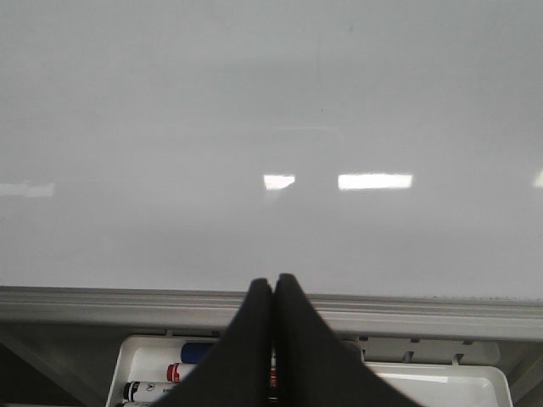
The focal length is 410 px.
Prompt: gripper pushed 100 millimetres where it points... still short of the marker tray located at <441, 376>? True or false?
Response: True.

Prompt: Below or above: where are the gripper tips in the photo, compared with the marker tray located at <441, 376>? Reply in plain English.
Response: The gripper tips appear above the marker tray located at <441, 376> in the photo.

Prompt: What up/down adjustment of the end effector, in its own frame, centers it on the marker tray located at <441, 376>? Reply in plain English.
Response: The up/down move of the end effector in its own frame that lines it up with the marker tray located at <441, 376> is 192 millimetres down.

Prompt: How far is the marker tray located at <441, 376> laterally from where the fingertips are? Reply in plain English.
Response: The left/right gap between the gripper fingers and the marker tray located at <441, 376> measures 140 millimetres right.

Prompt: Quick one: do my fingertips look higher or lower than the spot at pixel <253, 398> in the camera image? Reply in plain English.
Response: In the camera image, the fingertips appear higher than the spot at pixel <253, 398>.

